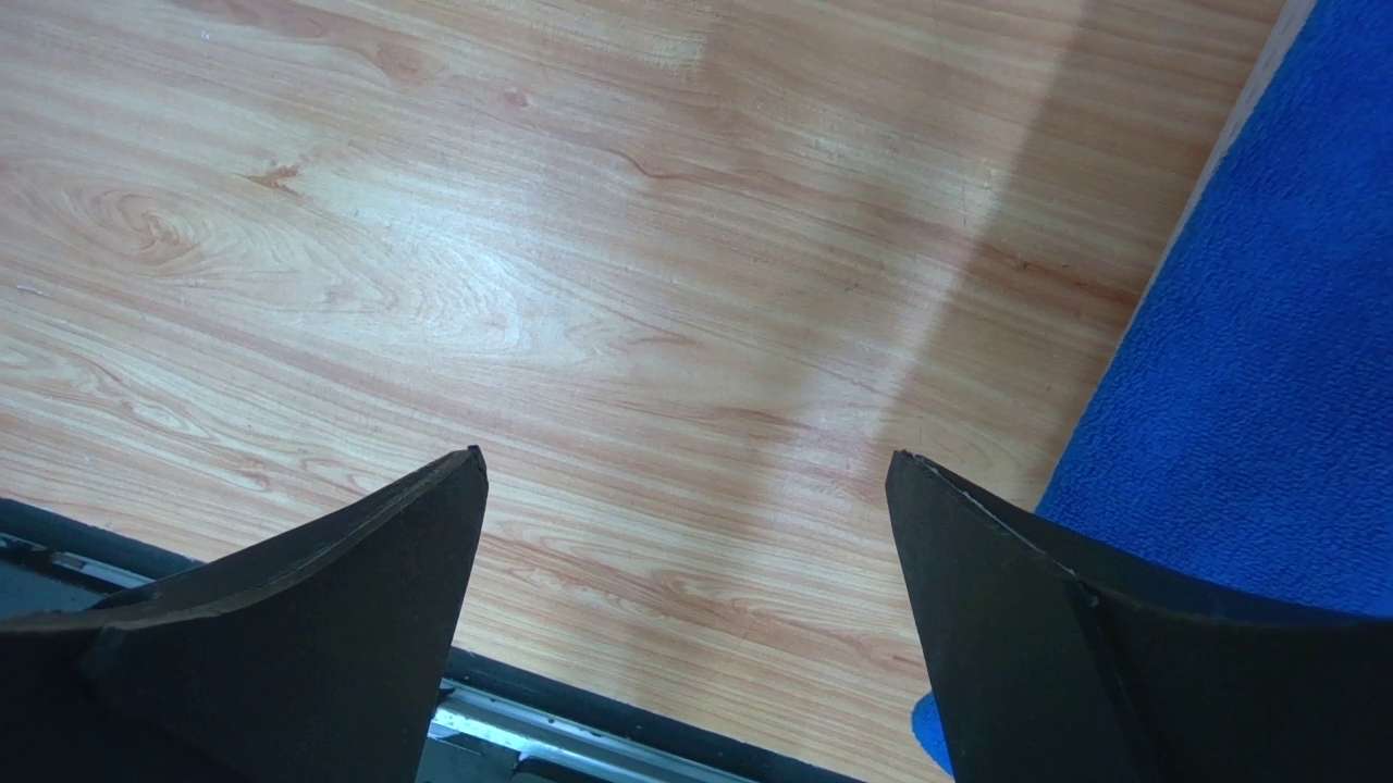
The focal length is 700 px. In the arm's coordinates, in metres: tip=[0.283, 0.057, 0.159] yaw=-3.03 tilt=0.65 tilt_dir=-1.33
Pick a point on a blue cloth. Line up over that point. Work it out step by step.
Blue cloth: pixel (1259, 326)
Spot straight below the gripper: (726, 345)
Error right in the picture ≈ 0.123 m
Error up in the picture ≈ 0.028 m
Picture right, in the arm's axes = (cos(yaw), sin(yaw)) = (cos(-3.03), sin(-3.03)) = (-0.994, -0.111)
Picture up, in the arm's axes = (-sin(yaw), cos(yaw)) = (0.111, -0.994)
Move = error right × picture right + error up × picture up = 0.123 × (-0.994, -0.111) + 0.028 × (0.111, -0.994) = (-0.119, -0.041) m
Goal = tip + move = (0.283, 0.057) + (-0.119, -0.041) = (0.164, 0.016) m
Distance to move = √((-0.119)² + (-0.041)²) = 0.126 m
Lined up before the move (within 0.02 m)? 0.126 ≥ 0.02, so no
